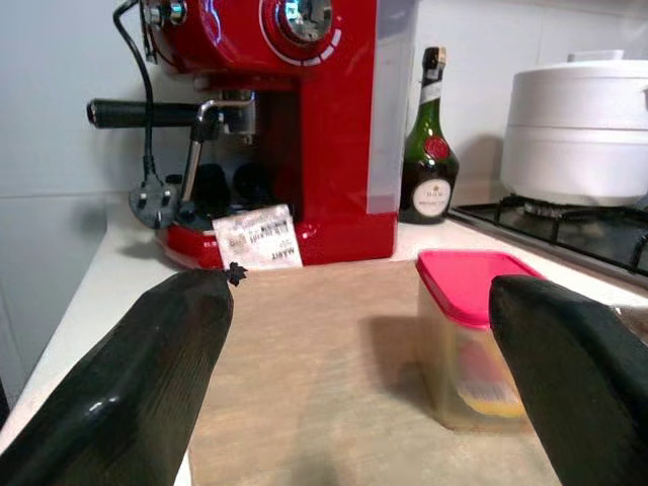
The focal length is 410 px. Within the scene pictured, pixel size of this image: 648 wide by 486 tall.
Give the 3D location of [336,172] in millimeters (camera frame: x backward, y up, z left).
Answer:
(-391, 66, -8)

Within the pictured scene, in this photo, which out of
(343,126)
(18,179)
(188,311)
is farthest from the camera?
(18,179)

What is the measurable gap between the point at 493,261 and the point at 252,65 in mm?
242

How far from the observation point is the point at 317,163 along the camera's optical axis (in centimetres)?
38.4

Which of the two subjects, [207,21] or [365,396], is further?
[207,21]

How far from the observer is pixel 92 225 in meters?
0.524

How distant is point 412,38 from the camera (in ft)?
1.274

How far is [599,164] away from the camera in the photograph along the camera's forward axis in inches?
19.42

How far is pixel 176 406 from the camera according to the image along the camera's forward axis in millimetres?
69

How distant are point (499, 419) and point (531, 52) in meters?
0.712

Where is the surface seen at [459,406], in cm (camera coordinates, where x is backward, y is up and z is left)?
(-20.7, -8.3, -6.6)

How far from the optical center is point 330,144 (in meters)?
0.381

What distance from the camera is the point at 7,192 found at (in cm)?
47.9

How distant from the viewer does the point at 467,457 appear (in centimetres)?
18.5

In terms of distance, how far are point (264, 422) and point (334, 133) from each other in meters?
0.262

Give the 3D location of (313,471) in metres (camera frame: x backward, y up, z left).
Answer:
(-0.175, -0.098, 0.006)

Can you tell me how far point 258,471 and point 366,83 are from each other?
1.054 ft

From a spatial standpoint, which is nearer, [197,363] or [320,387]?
[197,363]

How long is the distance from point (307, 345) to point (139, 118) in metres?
0.278

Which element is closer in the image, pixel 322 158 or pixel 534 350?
pixel 534 350

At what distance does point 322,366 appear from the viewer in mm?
248

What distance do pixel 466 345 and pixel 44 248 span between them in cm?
53.1

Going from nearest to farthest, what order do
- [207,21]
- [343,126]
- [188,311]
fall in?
[188,311]
[207,21]
[343,126]
